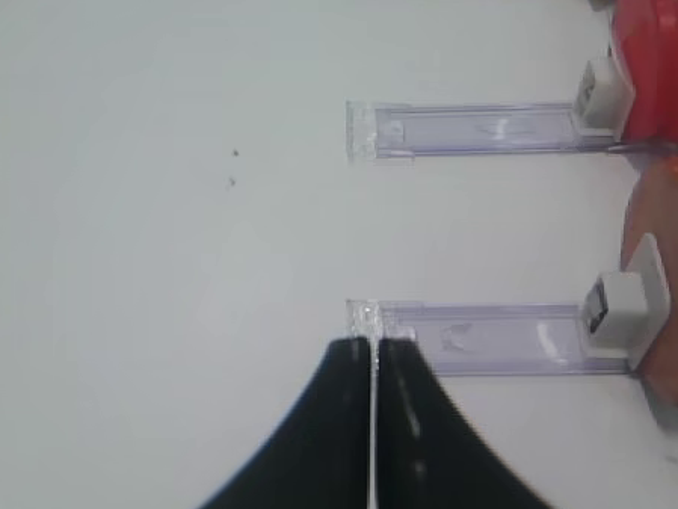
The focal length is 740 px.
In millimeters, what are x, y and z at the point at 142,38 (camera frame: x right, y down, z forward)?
(-123, -135, 462)

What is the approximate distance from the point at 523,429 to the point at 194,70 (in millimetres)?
279

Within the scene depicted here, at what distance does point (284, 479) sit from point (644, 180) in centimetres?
26.5

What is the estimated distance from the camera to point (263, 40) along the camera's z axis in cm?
45.5

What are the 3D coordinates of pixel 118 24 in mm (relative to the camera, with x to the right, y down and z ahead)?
(-140, -146, 470)

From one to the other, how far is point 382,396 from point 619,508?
0.243 metres

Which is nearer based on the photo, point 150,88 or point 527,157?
point 527,157

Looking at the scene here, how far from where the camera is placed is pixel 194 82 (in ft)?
1.441

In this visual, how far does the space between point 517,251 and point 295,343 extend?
118mm

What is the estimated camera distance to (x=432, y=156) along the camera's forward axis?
1.313ft

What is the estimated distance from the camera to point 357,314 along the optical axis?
0.351 m

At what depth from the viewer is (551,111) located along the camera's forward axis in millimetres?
412

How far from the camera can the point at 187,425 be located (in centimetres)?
32.9

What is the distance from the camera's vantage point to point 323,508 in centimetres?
7.3

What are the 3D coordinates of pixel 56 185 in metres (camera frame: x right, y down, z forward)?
(-0.151, -0.038, 0.402)

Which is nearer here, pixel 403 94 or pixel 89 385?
pixel 89 385

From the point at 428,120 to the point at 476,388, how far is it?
0.160 metres

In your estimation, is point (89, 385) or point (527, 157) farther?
point (527, 157)

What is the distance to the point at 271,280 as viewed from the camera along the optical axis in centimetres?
36.4

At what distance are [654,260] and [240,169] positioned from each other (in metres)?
0.216

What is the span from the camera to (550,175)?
38.9 cm

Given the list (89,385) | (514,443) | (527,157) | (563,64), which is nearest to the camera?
(514,443)

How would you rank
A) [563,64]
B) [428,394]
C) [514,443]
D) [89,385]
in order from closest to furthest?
[428,394] < [514,443] < [89,385] < [563,64]
